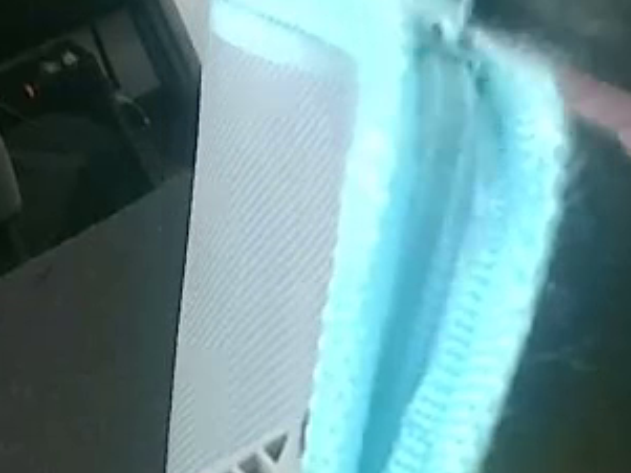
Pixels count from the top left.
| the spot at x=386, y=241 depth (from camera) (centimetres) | 9.4 |
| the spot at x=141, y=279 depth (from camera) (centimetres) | 46.7 |
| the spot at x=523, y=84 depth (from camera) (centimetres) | 9.7 |
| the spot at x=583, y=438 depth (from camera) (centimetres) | 30.9 |
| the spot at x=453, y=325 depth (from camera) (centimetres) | 9.2 |
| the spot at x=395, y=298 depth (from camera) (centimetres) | 9.5 |
